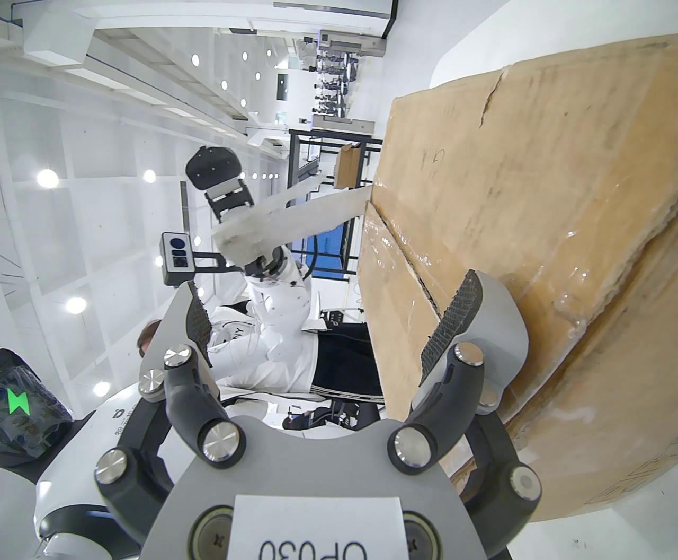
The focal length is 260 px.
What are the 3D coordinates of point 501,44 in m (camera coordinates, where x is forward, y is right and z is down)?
(0.312, 0.248, -0.315)

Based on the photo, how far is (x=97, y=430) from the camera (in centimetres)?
40.9

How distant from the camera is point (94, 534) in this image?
31.7 cm

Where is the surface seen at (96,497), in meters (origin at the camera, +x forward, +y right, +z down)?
(0.332, -0.321, 0.319)

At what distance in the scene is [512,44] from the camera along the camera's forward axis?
0.29 metres

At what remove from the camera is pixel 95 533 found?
318 millimetres

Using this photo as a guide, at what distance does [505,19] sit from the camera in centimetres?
30.0

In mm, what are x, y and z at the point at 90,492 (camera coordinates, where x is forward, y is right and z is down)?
(336, -333, 316)

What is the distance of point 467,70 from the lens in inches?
15.84

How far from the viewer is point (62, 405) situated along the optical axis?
0.48 metres

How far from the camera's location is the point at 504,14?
0.30 m

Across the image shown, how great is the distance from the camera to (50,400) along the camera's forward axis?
457 millimetres
